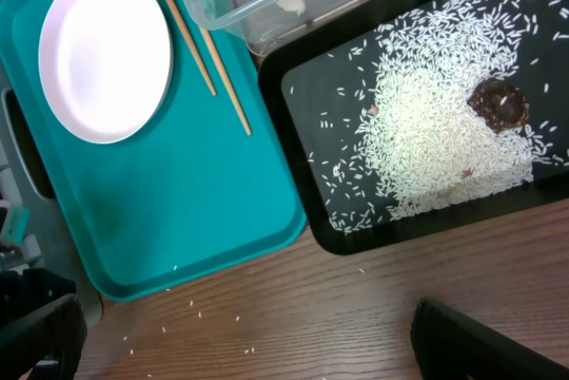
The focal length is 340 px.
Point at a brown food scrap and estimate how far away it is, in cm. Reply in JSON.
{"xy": [504, 115], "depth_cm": 25.7}
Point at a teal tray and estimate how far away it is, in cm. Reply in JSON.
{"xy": [178, 198], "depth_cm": 38.9}
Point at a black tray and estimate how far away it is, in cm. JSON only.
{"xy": [560, 184], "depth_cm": 25.6}
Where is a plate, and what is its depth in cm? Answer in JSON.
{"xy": [105, 46], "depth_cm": 39.4}
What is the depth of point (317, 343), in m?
0.35
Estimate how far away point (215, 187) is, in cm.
37.1
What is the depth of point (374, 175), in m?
0.31
